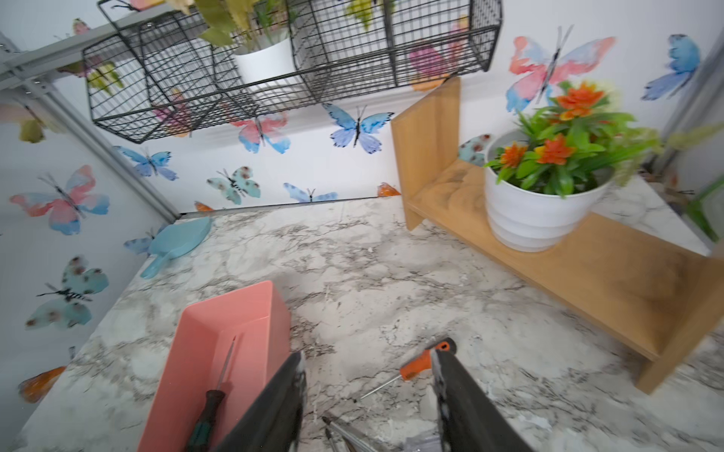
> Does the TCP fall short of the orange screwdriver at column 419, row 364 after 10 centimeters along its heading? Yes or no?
yes
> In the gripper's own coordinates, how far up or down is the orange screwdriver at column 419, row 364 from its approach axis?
down by 21.9 centimeters
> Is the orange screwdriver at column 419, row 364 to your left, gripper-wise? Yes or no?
no
